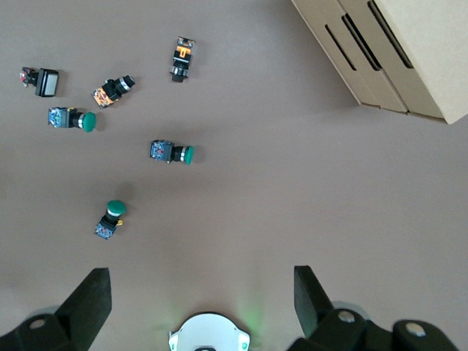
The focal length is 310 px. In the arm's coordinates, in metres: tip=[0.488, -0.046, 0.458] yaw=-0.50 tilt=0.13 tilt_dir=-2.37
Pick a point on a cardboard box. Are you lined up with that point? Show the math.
Cardboard box: pixel (396, 27)
Spot straight below the gripper: (224, 132)
Offset right in the picture ≈ 0.188 m
Offset up in the picture ≈ 0.150 m
Picture right, in the arm's axes = (cos(yaw), sin(yaw)) = (cos(-0.50), sin(-0.50)) = (0.878, -0.479)
Picture up, in the arm's axes = (-sin(yaw), cos(yaw)) = (0.479, 0.878)
Move = offset right · picture right + offset up · picture up = 0.188 · (0.878, -0.479) + 0.150 · (0.479, 0.878) = (0.237, 0.042) m
Target = tip + move = (0.488, -0.046) + (0.237, 0.042) = (0.725, -0.004) m
Distance to move = √(0.237² + 0.042²) = 0.241 m
Lined up (within 0.02 m)? 0.241 ≥ 0.02, so no
